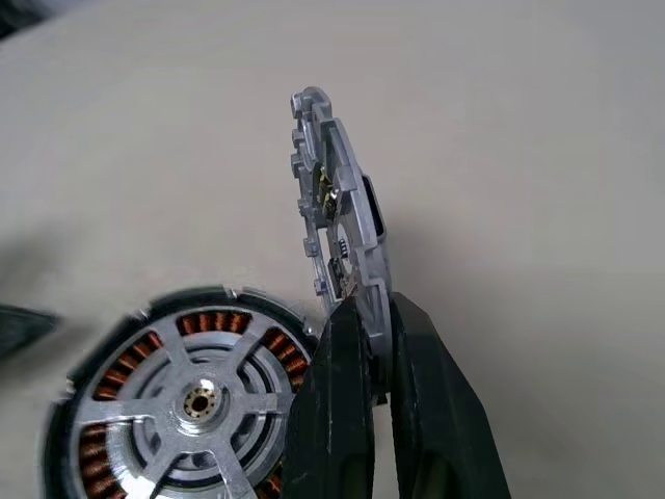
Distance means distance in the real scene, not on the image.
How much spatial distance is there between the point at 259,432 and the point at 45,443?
62 millimetres

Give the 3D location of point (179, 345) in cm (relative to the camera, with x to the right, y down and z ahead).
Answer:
(-4.9, 3.2, 13.6)

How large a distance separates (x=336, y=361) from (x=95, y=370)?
0.283ft

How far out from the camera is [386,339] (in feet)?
0.260

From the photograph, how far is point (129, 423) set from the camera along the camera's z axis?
0.111 meters

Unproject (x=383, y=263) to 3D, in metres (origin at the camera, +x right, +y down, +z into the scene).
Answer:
(0.011, 0.003, 0.083)

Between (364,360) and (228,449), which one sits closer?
(364,360)

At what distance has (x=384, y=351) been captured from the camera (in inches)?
3.14

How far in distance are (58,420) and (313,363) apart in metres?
0.088

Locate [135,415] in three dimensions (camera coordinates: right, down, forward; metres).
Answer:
(-0.053, 0.046, 0.112)

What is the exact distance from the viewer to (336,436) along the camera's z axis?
0.062 meters

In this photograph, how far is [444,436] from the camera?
6.2cm

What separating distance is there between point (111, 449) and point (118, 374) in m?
0.020

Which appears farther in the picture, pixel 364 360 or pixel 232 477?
pixel 232 477

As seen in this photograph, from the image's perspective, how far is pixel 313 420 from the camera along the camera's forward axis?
0.065 meters

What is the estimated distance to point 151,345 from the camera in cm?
13.6

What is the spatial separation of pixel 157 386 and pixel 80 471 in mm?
29

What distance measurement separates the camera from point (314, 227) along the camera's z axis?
127 millimetres

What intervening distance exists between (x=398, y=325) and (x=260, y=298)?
0.256ft

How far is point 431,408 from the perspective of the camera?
66mm

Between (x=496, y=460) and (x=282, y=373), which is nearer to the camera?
(x=496, y=460)
